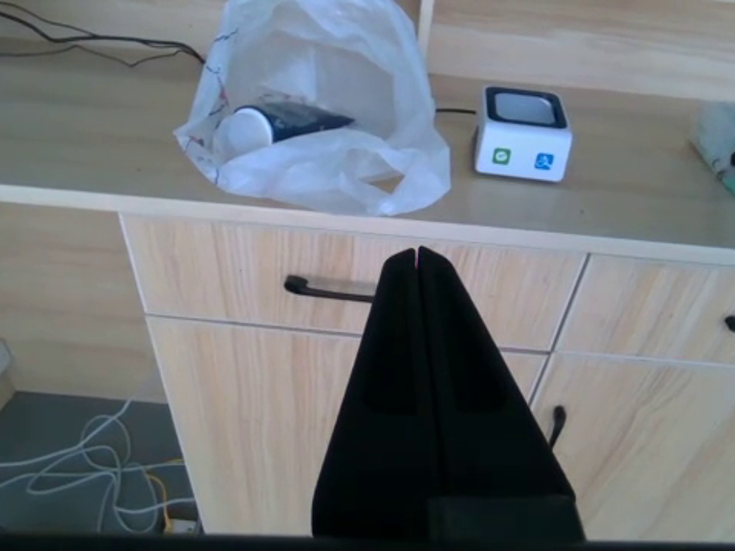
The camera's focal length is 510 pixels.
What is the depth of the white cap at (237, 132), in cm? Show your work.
Physical size ~ 5.6 cm
Edges: (214, 142), (267, 122)
Apparent size = sqrt((267 - 214)**2 + (142 - 122)**2) = 57 px
Depth = focal length * physical size / apparent size = 510 * 5.6 / 57 = 50.1 cm
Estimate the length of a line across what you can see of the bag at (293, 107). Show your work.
Physical size ~ 24.3 cm
Edges: (192, 107), (434, 107)
Apparent size = 434 - 192 = 242 px
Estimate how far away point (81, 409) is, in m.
1.369
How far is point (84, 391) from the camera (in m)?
1.398
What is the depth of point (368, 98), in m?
0.638
